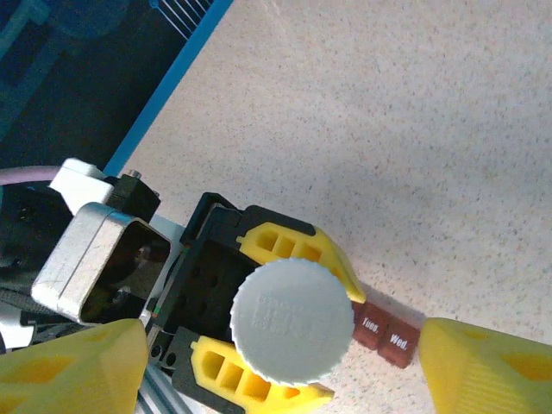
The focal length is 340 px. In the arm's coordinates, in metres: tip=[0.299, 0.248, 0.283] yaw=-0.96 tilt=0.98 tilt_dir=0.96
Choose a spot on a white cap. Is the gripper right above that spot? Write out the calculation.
White cap: at (291, 325)
Where the gripper would land: (308, 339)
Error right in the image ≈ -0.004 m
Error up in the image ≈ 0.004 m
Image right, in the arm's axes = (cos(yaw), sin(yaw)) = (cos(-0.96), sin(-0.96)) = (0.574, -0.819)
Image up, in the arm's axes = (-sin(yaw), cos(yaw)) = (0.819, 0.574)
Move = error right × image right + error up × image up = -0.004 × (0.574, -0.819) + 0.004 × (0.819, 0.574) = (0.001, 0.006) m
New position = tip + move = (0.299, 0.248) + (0.001, 0.006) = (0.300, 0.254) m
Length of the move = √(0.001² + 0.006²) = 0.006 m
Lined up (within 0.02 m)? 0.006 < 0.02, so yes
